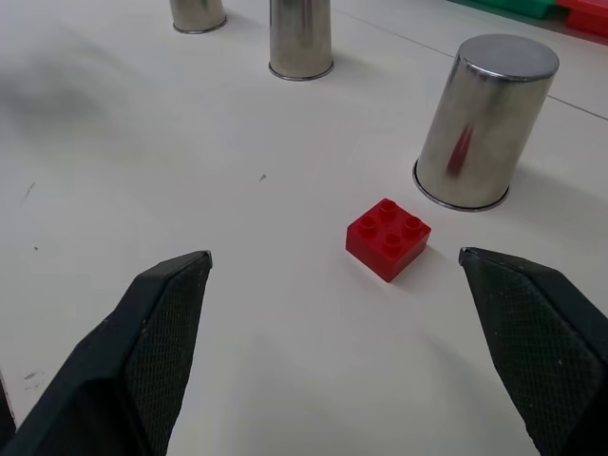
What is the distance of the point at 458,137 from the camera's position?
202mm

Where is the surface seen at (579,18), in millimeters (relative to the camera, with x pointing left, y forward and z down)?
(-280, 370, -208)

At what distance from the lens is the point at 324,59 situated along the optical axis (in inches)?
12.90

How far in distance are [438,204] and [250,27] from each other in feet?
0.977

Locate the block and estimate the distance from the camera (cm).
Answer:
(389,238), 19.0 cm

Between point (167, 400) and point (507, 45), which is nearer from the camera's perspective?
point (167, 400)

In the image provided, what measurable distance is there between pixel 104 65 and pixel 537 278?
40.3 cm

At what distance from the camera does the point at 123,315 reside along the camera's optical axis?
0.066 metres

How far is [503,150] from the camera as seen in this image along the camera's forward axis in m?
0.200

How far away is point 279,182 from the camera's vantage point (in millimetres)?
246

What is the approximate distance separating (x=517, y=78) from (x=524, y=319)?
0.145m

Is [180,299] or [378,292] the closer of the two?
[180,299]

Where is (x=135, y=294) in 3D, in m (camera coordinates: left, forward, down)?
(0.031, 0.071, 0.013)

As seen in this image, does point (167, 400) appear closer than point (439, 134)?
Yes

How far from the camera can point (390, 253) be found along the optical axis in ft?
0.607

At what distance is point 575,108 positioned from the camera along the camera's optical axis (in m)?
0.288

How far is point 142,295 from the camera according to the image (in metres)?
0.071

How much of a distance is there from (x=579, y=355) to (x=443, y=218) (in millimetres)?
169
